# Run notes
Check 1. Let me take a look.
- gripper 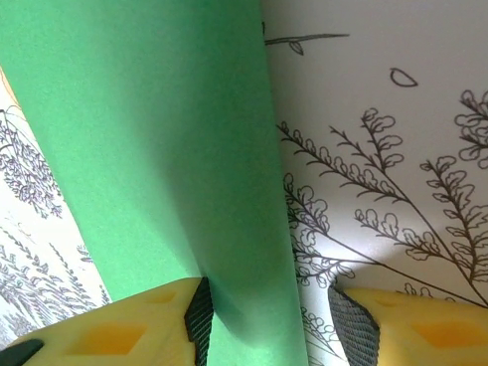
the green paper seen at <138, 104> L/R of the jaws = left
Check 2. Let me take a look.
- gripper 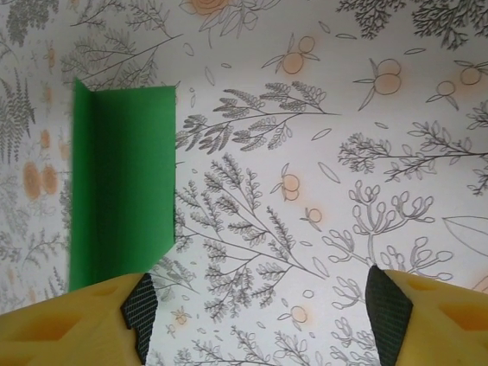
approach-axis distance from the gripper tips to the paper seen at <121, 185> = 0.151 m
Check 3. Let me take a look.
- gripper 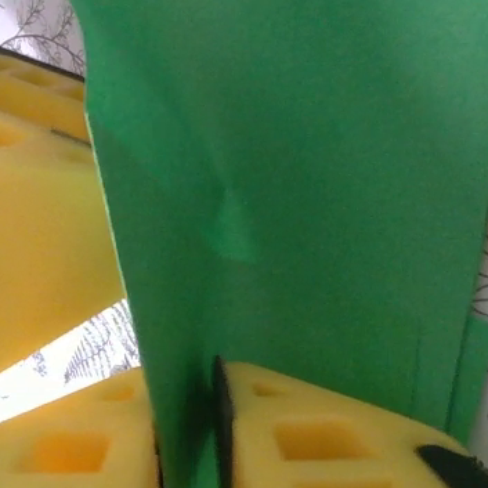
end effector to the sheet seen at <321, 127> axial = 0.012 m
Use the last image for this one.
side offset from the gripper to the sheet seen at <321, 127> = right: 0.020 m
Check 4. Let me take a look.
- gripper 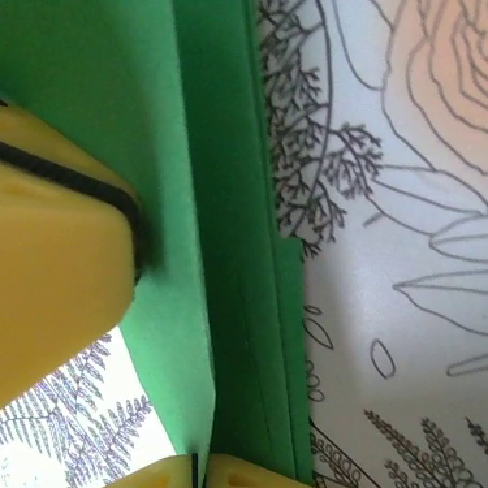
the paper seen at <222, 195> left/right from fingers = right: 0.003 m
